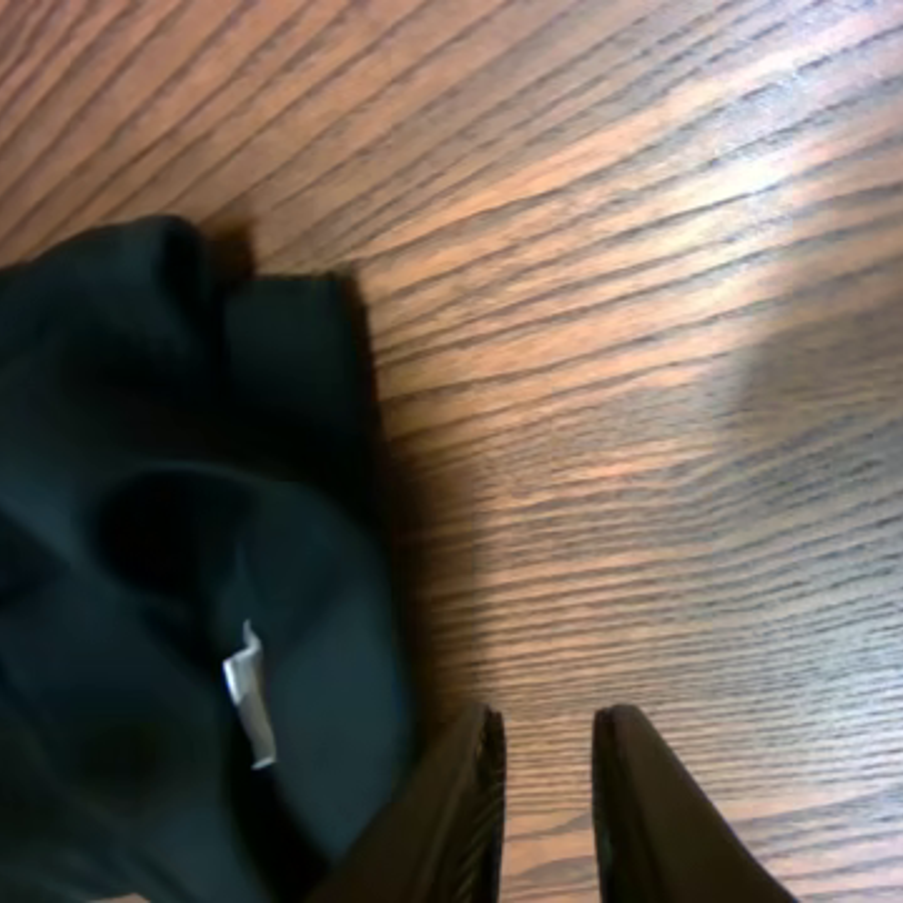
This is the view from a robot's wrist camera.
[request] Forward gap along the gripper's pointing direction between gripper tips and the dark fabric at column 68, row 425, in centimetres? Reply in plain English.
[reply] The axial distance from the jaws to the dark fabric at column 68, row 425 is 11.1cm.
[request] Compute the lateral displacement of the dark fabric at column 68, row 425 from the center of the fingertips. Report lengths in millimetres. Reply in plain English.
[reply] For the fingers to line up with the dark fabric at column 68, row 425, the hand should shift 118mm left.
